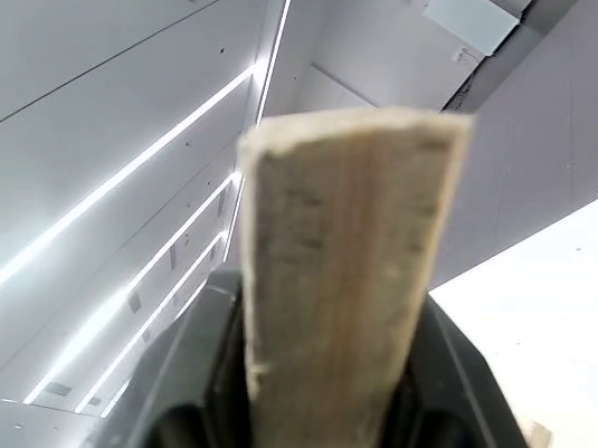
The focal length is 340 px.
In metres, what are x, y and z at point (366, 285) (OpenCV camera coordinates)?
(0.011, 0.010, 0.055)

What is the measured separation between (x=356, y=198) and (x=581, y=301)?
14.30 inches

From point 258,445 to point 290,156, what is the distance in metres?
0.054

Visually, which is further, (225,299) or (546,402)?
(546,402)

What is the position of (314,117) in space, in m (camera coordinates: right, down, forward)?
(0.002, -0.016, 0.050)

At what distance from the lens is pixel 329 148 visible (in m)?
0.047

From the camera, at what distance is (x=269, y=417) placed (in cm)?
6.2

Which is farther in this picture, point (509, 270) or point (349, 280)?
point (509, 270)

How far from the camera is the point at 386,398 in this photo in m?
0.060

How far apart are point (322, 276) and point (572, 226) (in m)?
0.435

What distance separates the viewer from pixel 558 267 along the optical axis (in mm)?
349

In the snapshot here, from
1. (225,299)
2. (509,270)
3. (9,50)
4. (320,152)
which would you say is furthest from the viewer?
(9,50)

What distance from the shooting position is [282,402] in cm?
6.1

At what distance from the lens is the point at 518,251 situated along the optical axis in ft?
1.409

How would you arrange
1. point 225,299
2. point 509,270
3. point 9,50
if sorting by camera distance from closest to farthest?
point 225,299
point 509,270
point 9,50

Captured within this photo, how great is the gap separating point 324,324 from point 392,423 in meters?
0.023

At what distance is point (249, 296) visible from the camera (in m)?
0.056

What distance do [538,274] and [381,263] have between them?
41.3 cm

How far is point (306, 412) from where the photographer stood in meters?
0.061

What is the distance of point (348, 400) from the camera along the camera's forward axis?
60mm

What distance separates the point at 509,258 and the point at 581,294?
0.140m

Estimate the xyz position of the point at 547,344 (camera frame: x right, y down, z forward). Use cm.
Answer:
(23.5, 11.4, 30.6)

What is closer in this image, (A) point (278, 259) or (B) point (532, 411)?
(A) point (278, 259)
